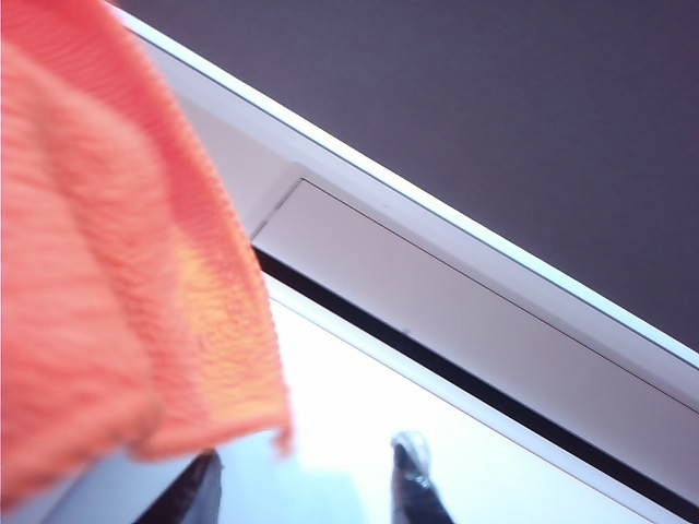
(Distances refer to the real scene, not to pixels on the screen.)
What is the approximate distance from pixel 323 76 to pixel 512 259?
0.204m

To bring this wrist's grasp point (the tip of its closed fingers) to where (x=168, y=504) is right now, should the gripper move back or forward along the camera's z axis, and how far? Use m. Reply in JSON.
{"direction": "back", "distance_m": 0.018}

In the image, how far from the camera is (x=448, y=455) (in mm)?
287

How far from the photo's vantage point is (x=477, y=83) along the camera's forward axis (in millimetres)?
312

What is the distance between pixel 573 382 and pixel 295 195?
0.239 metres

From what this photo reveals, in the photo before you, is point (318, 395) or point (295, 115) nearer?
point (318, 395)

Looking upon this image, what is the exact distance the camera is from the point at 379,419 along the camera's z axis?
284mm

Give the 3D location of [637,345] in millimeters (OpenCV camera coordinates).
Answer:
(226, 68, 401)

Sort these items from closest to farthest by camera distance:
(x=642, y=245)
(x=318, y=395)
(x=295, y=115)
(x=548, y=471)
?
(x=318, y=395)
(x=548, y=471)
(x=642, y=245)
(x=295, y=115)

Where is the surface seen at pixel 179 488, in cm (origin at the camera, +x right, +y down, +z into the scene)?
(-2.8, 3.6, 7.9)

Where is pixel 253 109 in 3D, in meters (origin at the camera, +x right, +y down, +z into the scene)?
(-0.081, -0.120, 0.396)

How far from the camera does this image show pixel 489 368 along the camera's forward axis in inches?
13.13

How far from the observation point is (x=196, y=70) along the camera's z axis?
0.400 metres

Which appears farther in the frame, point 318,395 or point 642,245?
point 642,245

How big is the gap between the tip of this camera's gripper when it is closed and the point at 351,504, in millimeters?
179

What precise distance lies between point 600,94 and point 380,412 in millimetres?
224

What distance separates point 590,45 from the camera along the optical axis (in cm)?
27.4

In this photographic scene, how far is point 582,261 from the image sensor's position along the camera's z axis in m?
0.372

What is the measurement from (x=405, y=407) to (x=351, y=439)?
41 millimetres

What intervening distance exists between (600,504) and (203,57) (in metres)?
0.412

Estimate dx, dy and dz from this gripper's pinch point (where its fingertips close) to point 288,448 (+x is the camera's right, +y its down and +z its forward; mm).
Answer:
(-26, 60, 161)

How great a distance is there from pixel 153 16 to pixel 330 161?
168 millimetres

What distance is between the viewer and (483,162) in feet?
1.141

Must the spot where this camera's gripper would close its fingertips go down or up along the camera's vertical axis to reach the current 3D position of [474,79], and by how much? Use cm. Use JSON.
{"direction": "up", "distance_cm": 15.0}

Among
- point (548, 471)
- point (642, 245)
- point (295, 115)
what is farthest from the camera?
point (295, 115)

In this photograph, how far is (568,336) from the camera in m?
0.378

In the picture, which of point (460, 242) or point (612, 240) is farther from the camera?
point (460, 242)
